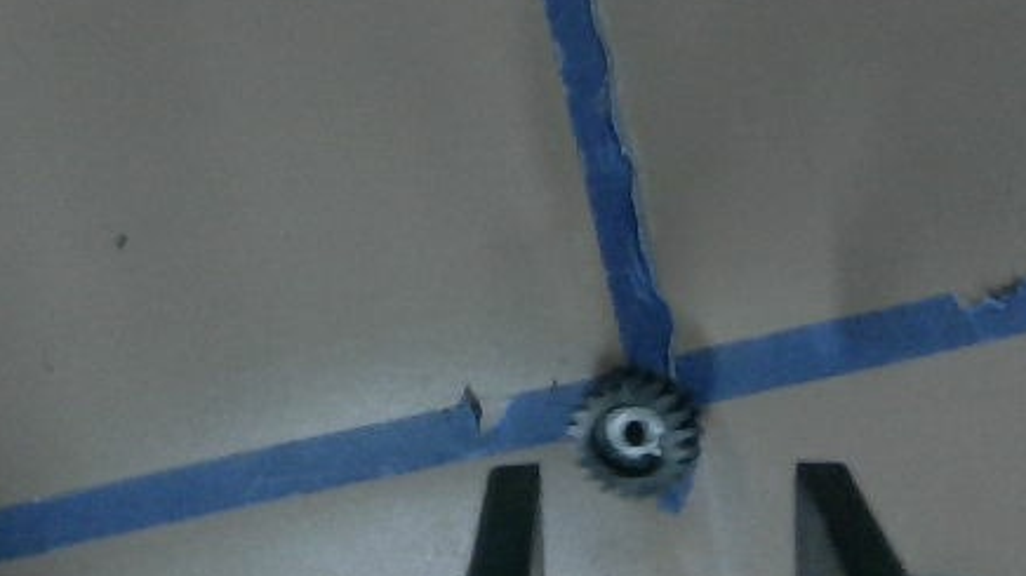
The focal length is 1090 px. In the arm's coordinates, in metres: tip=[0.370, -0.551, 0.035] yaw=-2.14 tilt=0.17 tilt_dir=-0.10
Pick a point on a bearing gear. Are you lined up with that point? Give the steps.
Bearing gear: at (636, 429)
Spot straight below the gripper: (668, 462)
Error right in the picture ~ -0.006 m
Error up in the picture ~ 0.006 m
Picture right, in the arm's axes = (cos(yaw), sin(yaw)) = (cos(-2.14), sin(-2.14)) = (-0.539, -0.842)
Picture up, in the arm's axes = (-sin(yaw), cos(yaw)) = (0.842, -0.539)
Move = error right * picture right + error up * picture up = -0.006 * (-0.539, -0.842) + 0.006 * (0.842, -0.539) = (0.008, 0.002) m
Goal = tip + move = (0.370, -0.551) + (0.008, 0.002) = (0.378, -0.549) m
Distance to move = sqrt(0.008**2 + 0.002**2) = 0.008 m
Lined up (within 0.02 m)? 0.008 < 0.02, so yes
